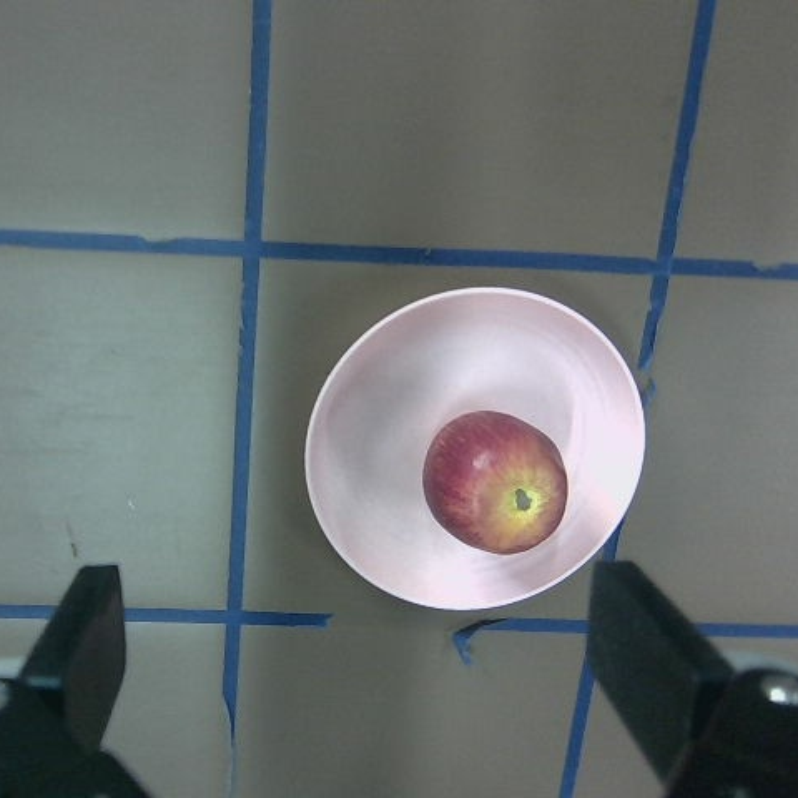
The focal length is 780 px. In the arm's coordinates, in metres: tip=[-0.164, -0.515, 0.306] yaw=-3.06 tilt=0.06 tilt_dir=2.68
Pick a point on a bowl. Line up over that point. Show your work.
Bowl: pixel (507, 349)
Going straight down, the gripper lands at: (302, 340)
Offset right in the picture ≈ 0.120 m
Offset up in the picture ≈ -0.008 m
Picture right, in the arm's axes = (cos(yaw), sin(yaw)) = (cos(-3.06), sin(-3.06)) = (-0.997, -0.082)
Picture up, in the arm's axes = (-sin(yaw), cos(yaw)) = (0.082, -0.997)
Move = offset right * picture right + offset up * picture up = 0.120 * (-0.997, -0.082) + (-0.008) * (0.082, -0.997) = (-0.120, -0.002) m
Target = tip + move = (-0.164, -0.515) + (-0.120, -0.002) = (-0.284, -0.517) m
Length of the move = sqrt((-0.120)^2 + (-0.002)^2) = 0.120 m
Lined up to begin with (within 0.02 m)? 0.120 >= 0.02, so no
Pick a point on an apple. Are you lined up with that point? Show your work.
Apple: pixel (496, 486)
Going straight down, the gripper lands at: (302, 340)
Offset right in the picture ≈ 0.098 m
Offset up in the picture ≈ -0.069 m
Picture right, in the arm's axes = (cos(yaw), sin(yaw)) = (cos(-3.06), sin(-3.06)) = (-0.997, -0.082)
Picture up, in the arm's axes = (-sin(yaw), cos(yaw)) = (0.082, -0.997)
Move = offset right * picture right + offset up * picture up = 0.098 * (-0.997, -0.082) + (-0.069) * (0.082, -0.997) = (-0.103, 0.061) m
Target = tip + move = (-0.164, -0.515) + (-0.103, 0.061) = (-0.267, -0.454) m
Length of the move = sqrt((-0.103)^2 + 0.061^2) = 0.120 m
Lined up (within 0.02 m)? 0.120 >= 0.02, so no
